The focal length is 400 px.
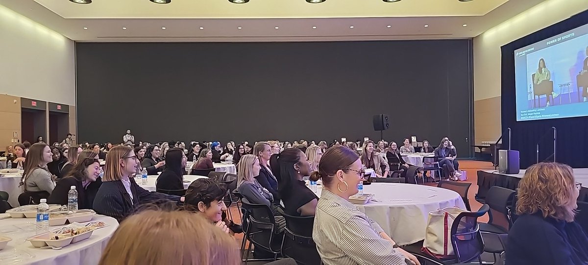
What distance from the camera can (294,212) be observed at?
3326 millimetres

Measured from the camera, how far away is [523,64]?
10453 millimetres

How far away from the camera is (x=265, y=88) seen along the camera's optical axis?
1809cm

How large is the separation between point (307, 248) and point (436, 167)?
8639 millimetres

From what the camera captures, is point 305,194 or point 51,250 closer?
point 51,250

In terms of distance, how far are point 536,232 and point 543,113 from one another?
897 cm

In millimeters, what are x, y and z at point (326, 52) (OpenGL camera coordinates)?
(1445, 3585, -18156)

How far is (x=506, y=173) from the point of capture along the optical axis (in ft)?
20.5

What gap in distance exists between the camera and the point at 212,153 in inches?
433

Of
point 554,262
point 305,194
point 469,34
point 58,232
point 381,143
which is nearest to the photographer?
point 554,262

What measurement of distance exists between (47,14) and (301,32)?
895 cm

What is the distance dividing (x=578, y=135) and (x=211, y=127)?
13.4 m

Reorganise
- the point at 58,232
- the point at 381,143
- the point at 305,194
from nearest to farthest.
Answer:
1. the point at 58,232
2. the point at 305,194
3. the point at 381,143

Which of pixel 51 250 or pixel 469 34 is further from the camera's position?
pixel 469 34

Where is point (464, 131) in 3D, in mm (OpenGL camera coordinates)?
(7553, 54, -17891)

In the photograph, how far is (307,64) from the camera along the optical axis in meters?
18.2

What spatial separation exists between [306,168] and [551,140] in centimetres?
915

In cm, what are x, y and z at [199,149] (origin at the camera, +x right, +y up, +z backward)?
(-293, -53, -1254)

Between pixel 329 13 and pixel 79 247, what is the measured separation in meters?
12.9

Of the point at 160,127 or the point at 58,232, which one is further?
the point at 160,127

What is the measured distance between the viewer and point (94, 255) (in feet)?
7.59

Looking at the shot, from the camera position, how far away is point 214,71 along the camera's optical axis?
18016 mm

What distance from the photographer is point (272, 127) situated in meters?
18.0
